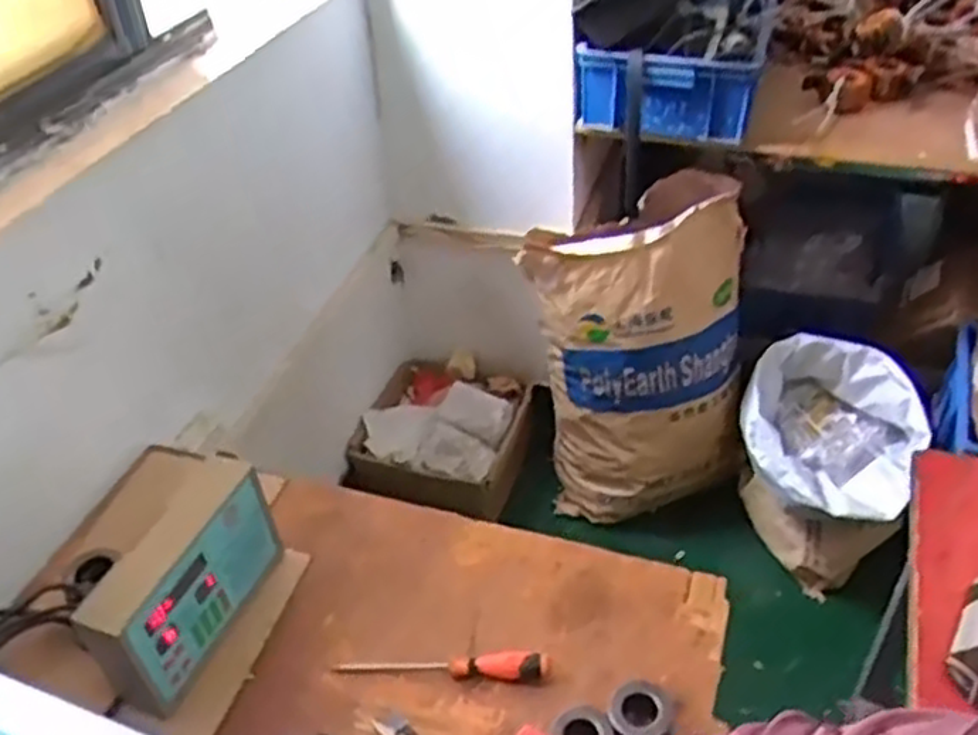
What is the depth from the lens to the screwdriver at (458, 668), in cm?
94.7
